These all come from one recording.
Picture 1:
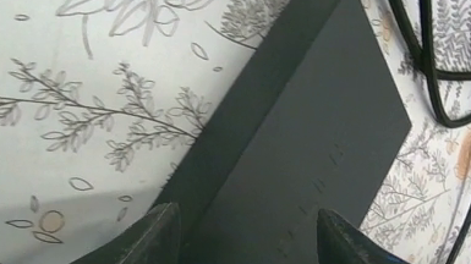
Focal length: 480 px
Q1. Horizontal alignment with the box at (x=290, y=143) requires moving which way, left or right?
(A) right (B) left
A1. (A)

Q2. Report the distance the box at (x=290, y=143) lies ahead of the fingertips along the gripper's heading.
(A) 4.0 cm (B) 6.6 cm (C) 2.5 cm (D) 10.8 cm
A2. (A)

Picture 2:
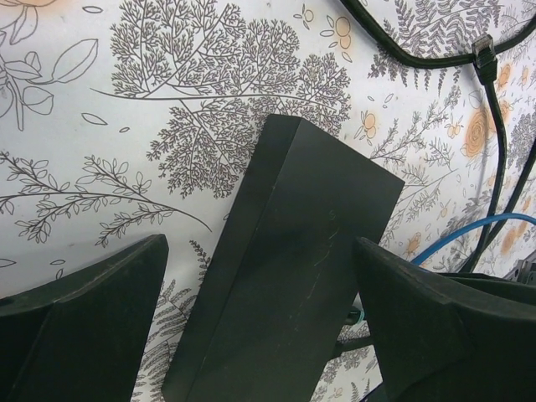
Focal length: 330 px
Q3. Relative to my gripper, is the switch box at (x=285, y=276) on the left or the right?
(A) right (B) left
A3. (A)

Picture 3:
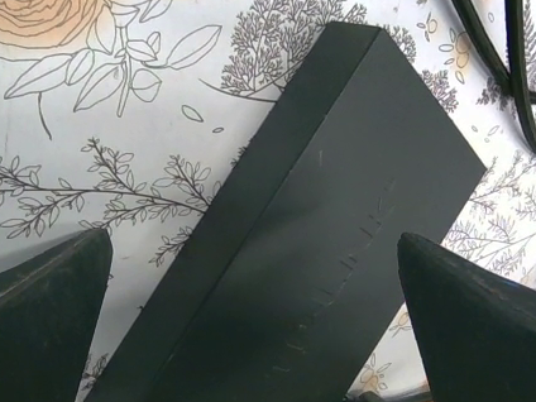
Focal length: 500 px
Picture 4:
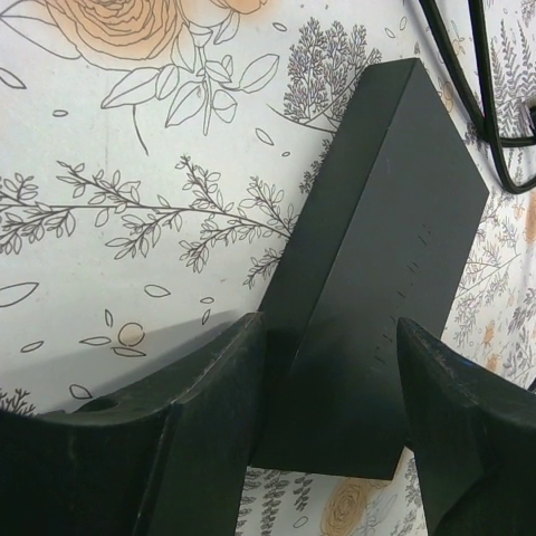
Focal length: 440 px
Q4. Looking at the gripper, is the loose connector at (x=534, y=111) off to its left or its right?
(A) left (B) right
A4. (B)

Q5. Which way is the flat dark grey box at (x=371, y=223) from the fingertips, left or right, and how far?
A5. right: 1.5 cm

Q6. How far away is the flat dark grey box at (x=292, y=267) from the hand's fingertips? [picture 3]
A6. 2.4 cm

